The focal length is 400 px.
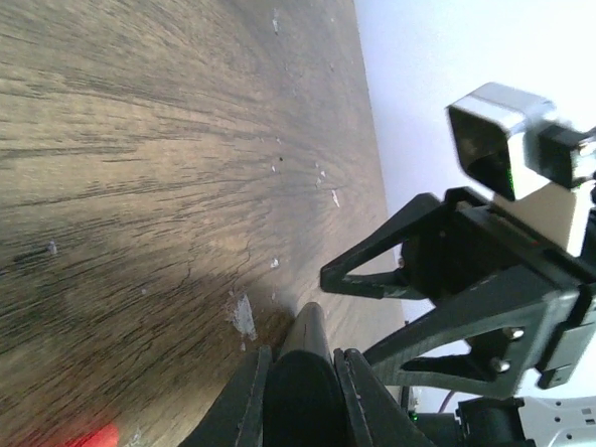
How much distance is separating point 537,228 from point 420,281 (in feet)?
0.238

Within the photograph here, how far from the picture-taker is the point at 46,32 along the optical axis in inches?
3.55

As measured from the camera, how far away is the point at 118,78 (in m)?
0.110

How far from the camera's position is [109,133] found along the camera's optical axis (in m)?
0.104

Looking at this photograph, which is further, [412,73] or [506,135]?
[412,73]

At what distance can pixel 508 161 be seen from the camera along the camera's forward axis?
16.1 cm

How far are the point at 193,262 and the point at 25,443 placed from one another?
6.7 cm

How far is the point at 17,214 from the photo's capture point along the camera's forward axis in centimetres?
7.7

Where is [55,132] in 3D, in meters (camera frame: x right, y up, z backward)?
(-0.054, 0.020, -0.088)

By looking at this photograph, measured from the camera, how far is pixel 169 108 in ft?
0.431

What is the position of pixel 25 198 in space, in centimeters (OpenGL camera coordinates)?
(-5.5, 0.5, -7.9)

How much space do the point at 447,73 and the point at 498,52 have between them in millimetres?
90

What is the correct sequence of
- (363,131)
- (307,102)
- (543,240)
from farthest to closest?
1. (363,131)
2. (307,102)
3. (543,240)

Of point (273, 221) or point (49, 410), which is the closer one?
point (49, 410)

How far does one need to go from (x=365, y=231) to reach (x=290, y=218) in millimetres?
258

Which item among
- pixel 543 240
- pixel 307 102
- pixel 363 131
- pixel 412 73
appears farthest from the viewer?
pixel 412 73

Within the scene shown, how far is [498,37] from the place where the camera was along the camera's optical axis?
69.1cm

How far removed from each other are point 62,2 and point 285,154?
0.150 metres

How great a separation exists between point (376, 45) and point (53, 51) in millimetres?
747

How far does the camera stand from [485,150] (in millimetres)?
171

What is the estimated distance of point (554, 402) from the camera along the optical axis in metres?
0.437

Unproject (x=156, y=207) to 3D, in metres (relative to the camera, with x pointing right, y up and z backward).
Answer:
(-0.042, 0.005, -0.117)

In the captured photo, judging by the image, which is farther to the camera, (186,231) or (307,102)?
(307,102)
